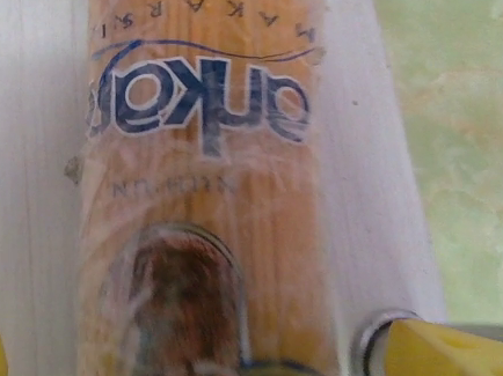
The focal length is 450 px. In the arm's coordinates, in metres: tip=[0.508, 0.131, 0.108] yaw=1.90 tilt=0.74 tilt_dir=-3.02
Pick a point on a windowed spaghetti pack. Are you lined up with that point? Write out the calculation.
Windowed spaghetti pack: at (205, 340)
Where the gripper would land if lowered straight down: (196, 347)
Error right in the image ≈ 0.001 m
Error up in the image ≈ 0.002 m
Image right, in the arm's axes = (cos(yaw), sin(yaw)) = (cos(1.90), sin(1.90)) = (-0.323, 0.946)
Image up, in the arm's axes = (-sin(yaw), cos(yaw)) = (-0.946, -0.323)
Move = error right × image right + error up × image up = 0.001 × (-0.323, 0.946) + 0.002 × (-0.946, -0.323) = (-0.002, 0.000) m
Goal = tip + move = (0.508, 0.131) + (-0.002, 0.000) = (0.506, 0.131) m
Distance to move = √((-0.002)² + 0.000²) = 0.002 m
Lined up (within 0.02 m)? 0.002 < 0.02, so yes
